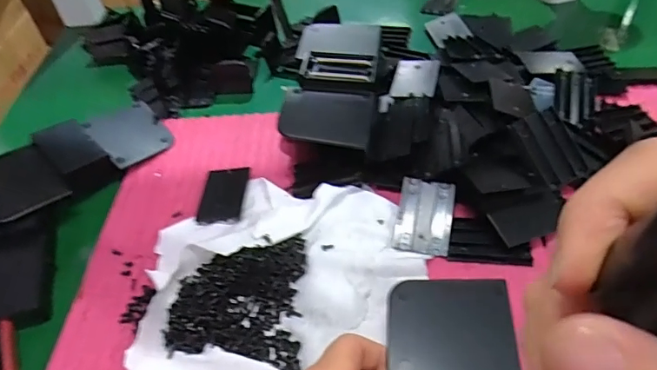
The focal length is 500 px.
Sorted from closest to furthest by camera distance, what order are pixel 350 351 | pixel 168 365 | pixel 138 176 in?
pixel 350 351
pixel 168 365
pixel 138 176

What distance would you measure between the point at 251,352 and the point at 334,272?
7.2 cm

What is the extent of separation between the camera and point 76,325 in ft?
1.07

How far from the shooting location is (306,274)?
0.33 m

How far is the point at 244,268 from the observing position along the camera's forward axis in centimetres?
33.0

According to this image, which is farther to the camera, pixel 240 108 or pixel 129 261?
pixel 240 108

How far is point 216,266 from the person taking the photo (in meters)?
0.34

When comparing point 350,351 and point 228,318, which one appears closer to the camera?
point 350,351

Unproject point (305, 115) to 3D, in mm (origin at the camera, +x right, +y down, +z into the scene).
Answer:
(-18, -54, 387)

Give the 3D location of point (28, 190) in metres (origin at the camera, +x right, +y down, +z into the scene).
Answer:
(-0.234, 0.004, 0.386)

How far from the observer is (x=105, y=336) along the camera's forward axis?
1.040 ft

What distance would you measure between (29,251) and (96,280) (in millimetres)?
60

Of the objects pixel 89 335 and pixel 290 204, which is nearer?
pixel 89 335

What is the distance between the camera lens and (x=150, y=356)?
0.30m

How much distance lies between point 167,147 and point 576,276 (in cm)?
38.7

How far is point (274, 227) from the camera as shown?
351 millimetres

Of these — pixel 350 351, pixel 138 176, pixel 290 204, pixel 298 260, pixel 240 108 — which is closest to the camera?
pixel 350 351

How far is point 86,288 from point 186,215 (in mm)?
86

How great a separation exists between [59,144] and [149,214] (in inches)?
3.89

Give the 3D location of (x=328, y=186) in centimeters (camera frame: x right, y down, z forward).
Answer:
(0.0, 0.1, 36.4)

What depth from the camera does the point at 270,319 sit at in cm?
31.2

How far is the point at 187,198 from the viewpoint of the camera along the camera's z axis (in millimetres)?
395

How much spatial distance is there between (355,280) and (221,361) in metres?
0.10
